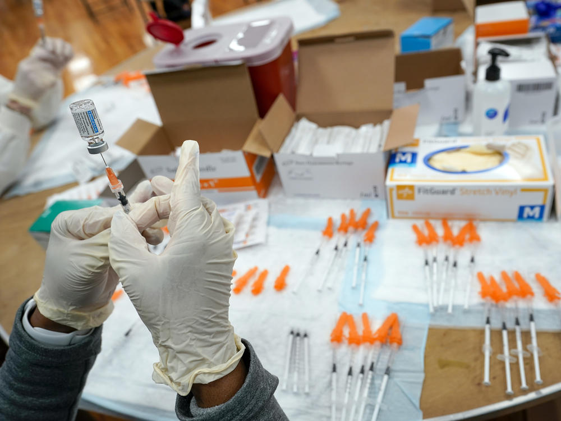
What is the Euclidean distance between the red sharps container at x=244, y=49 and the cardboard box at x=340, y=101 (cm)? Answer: 16.5
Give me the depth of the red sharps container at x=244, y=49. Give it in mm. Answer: 947
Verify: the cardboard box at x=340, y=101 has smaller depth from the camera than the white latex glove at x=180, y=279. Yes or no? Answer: no
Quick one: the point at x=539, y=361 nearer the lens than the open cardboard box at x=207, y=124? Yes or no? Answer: yes
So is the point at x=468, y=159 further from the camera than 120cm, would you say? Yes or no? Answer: no
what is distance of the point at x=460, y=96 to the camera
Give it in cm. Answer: 96.0
